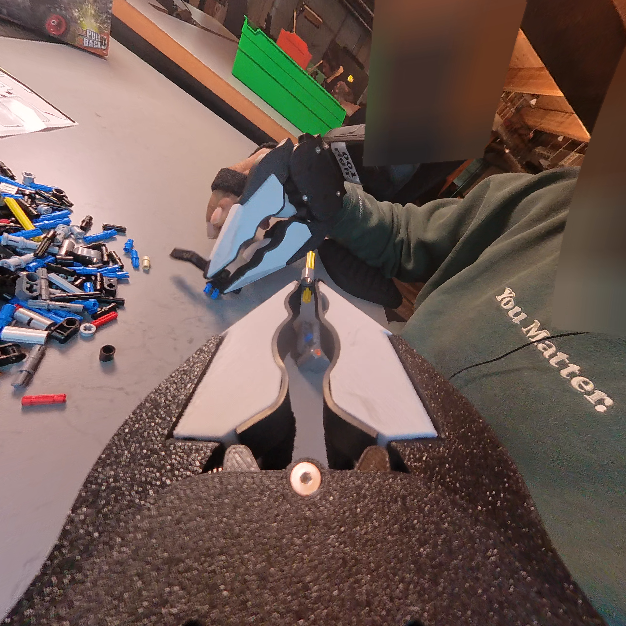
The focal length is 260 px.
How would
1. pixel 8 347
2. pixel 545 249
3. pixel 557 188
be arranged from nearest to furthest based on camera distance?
1. pixel 8 347
2. pixel 545 249
3. pixel 557 188

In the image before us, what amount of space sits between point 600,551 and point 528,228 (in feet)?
0.939

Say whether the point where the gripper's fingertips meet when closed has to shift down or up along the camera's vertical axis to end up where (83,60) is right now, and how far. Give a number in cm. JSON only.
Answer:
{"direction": "up", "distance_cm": 34.9}

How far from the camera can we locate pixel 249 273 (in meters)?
0.228

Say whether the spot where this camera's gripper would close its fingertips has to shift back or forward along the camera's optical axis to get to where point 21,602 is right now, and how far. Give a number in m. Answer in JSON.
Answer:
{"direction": "back", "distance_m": 0.108}

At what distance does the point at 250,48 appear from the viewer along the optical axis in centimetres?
58.1

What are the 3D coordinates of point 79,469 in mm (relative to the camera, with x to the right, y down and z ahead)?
(-111, 74, 125)

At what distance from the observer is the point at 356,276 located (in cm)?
41.5

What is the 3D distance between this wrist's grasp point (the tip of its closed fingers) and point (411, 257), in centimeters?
33.4

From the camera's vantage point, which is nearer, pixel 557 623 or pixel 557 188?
pixel 557 623

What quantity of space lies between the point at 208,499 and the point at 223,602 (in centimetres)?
1.4

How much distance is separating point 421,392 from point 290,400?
0.162 m

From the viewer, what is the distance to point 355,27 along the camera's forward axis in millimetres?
4295

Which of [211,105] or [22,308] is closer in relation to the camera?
[22,308]

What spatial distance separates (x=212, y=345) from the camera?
9.2 centimetres

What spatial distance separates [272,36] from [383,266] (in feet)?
17.158

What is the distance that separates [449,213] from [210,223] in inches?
13.72

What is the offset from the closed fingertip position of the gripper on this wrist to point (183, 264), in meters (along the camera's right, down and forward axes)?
(-0.121, -0.031, 0.094)

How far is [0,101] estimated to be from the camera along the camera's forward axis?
0.769 feet

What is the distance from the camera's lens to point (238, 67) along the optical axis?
60.8 centimetres

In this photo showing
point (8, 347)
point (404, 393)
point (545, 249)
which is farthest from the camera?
point (545, 249)

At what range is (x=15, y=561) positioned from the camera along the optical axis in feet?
0.328

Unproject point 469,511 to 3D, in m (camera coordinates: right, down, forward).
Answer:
(0.029, 0.036, 0.048)

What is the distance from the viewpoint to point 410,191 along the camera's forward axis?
101.1 centimetres

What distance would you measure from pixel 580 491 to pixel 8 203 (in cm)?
43.3

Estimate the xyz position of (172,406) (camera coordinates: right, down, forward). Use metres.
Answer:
(-0.038, 0.025, 0.071)

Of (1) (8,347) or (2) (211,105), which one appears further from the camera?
(2) (211,105)
